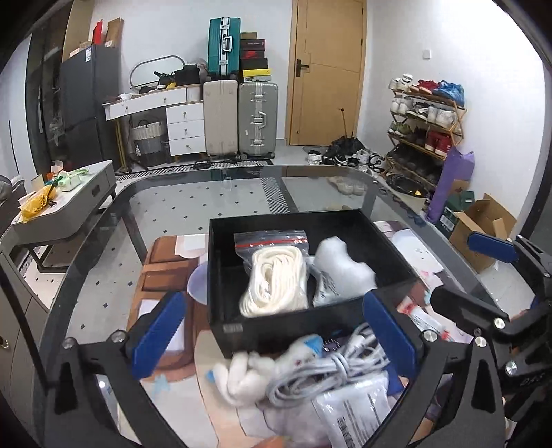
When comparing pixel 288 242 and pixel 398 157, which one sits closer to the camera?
pixel 288 242

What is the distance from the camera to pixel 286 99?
2.03 m

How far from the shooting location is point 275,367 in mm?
133

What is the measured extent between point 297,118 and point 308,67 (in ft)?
2.10

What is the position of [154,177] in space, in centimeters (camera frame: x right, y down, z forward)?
(-32.7, -14.1, 49.6)

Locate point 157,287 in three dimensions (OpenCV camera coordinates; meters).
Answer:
(-0.141, 0.070, 0.219)

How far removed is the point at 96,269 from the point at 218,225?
0.24m

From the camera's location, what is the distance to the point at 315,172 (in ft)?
1.91

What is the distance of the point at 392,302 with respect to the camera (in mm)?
166

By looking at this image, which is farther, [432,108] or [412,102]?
[412,102]

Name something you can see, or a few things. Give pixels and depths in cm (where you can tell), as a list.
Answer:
- glass table [165, 206]
- shoe rack [424, 120]: 110.8 cm
- white padded pouch [341, 265]: 20.3 cm
- coiled white cable [331, 365]
- black box [345, 217]: 24.3 cm
- wooden door [327, 69]: 184.4 cm

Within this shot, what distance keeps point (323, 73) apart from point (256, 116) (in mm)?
1079

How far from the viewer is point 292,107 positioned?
6.863ft

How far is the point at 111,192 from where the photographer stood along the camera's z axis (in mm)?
954

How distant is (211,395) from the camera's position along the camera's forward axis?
132mm

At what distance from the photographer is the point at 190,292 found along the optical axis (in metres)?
0.22

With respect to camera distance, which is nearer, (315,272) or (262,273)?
(262,273)

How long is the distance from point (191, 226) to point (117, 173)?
2.02 metres
